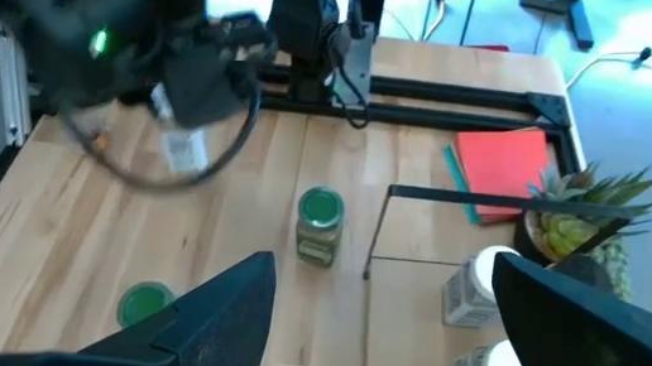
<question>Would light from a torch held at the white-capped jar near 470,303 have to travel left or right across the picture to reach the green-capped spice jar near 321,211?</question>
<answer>left</answer>
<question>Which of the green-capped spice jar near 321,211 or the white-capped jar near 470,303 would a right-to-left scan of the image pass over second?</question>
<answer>the green-capped spice jar</answer>
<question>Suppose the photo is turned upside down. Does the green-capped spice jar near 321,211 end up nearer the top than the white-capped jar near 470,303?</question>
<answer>no</answer>
